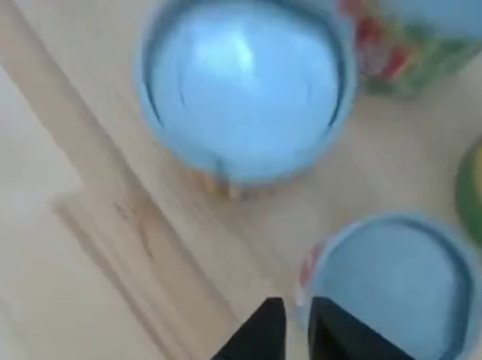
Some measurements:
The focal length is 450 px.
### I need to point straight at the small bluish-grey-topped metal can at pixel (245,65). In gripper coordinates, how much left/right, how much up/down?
It's 1.3 cm left and 5.9 cm up.

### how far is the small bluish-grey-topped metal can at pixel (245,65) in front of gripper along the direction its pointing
4.6 cm.

